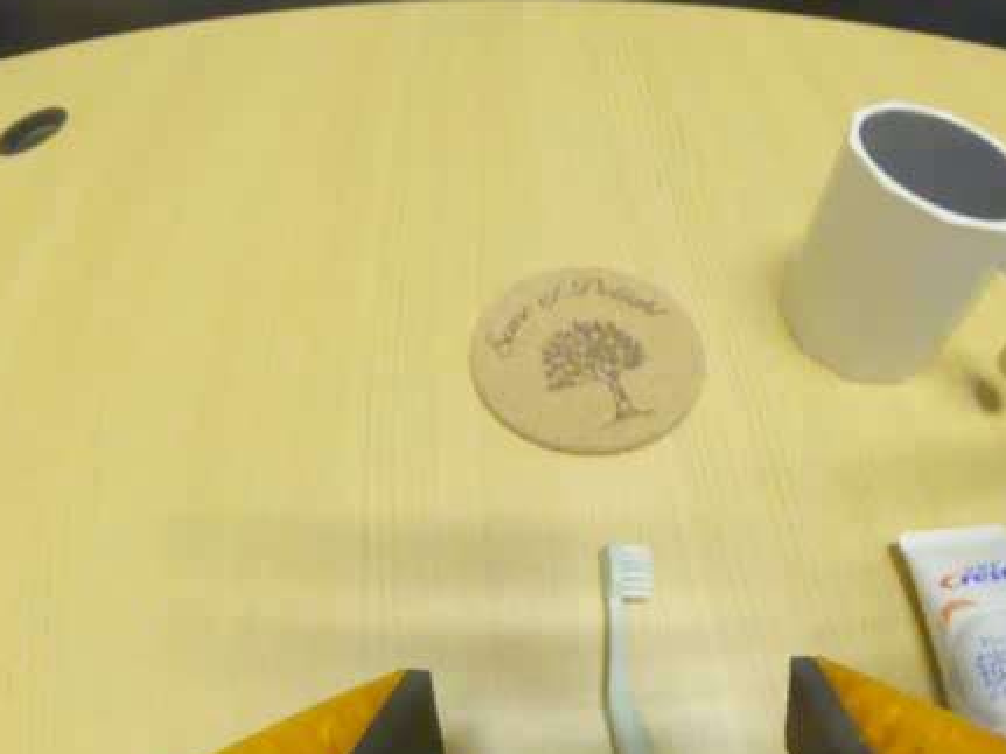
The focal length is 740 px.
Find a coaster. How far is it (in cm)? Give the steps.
Pixel: (580, 339)
Opposite edges: (470, 360), (701, 360)
Size in the image = 701 - 470 = 231 px
True size ≈ 9.4 cm
Depth = focal length · true size / size in the image = 740 · 9.4 / 231 = 30.1 cm
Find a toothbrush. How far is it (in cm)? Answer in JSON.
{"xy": [631, 573], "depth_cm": 24.1}
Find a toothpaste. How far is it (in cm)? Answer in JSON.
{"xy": [962, 561], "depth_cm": 23.8}
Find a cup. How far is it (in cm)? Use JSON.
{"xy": [881, 292], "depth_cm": 26.7}
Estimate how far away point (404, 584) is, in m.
0.232
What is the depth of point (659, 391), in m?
0.289
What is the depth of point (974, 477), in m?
0.280
